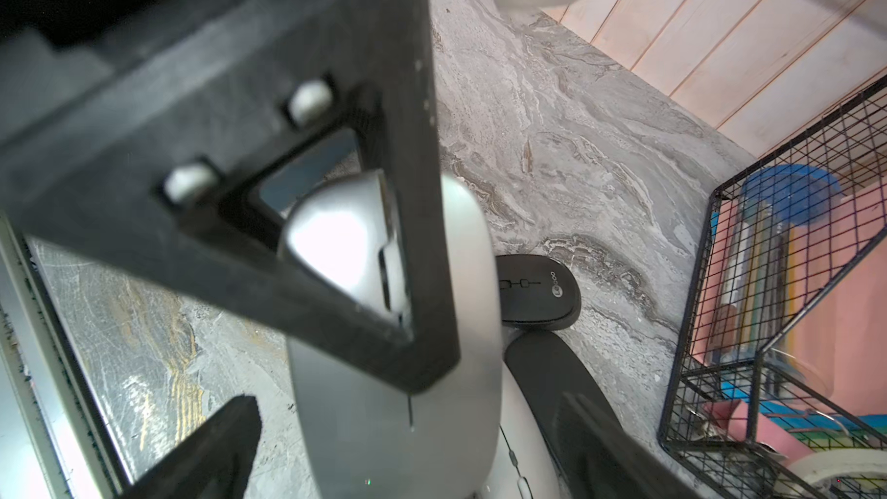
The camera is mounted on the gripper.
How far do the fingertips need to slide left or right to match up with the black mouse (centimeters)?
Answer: Right: 10.3 cm
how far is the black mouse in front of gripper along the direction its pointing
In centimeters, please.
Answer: 16.0 cm
